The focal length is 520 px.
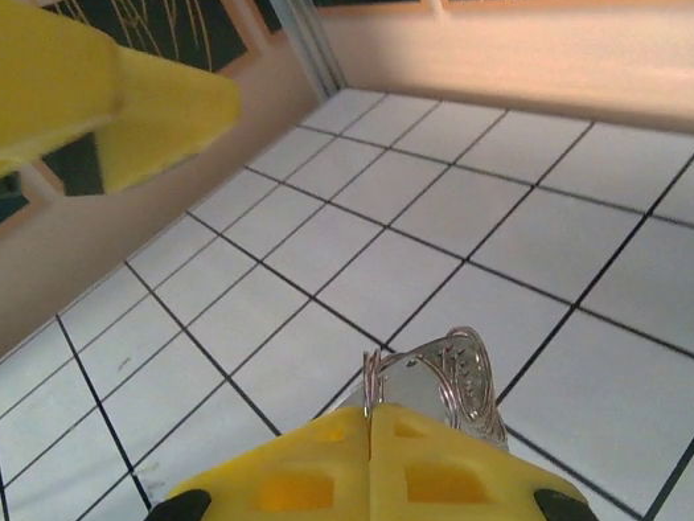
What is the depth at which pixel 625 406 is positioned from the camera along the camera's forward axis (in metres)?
0.300

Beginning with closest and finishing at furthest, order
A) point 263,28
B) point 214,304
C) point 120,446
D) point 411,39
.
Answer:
point 120,446
point 214,304
point 411,39
point 263,28

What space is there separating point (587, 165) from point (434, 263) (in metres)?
0.162

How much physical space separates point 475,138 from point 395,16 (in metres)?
0.204

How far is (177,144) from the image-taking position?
0.193 meters

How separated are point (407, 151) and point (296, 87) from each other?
11.80 inches

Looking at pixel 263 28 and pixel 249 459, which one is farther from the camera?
pixel 263 28

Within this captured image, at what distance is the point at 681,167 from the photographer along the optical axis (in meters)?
0.406

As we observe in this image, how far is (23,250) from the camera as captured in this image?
0.645 meters

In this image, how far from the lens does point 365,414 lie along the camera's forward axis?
86 mm

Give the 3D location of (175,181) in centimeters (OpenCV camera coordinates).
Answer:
(-24.0, -11.0, 73.1)

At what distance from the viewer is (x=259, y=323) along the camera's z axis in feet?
1.584

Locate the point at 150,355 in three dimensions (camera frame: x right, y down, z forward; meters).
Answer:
(-0.192, 0.092, 0.515)

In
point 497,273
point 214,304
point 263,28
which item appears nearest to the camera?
point 497,273

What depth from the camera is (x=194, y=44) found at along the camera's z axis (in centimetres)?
69.5

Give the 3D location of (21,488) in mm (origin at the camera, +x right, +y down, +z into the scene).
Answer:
(-278, 195, 456)

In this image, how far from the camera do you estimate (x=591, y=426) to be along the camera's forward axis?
300 mm

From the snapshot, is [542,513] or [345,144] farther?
[345,144]

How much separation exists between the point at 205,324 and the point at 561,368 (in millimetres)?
329

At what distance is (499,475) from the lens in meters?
0.067

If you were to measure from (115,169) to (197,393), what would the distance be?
298 millimetres

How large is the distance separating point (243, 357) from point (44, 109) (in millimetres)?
390

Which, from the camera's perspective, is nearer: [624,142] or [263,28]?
[624,142]
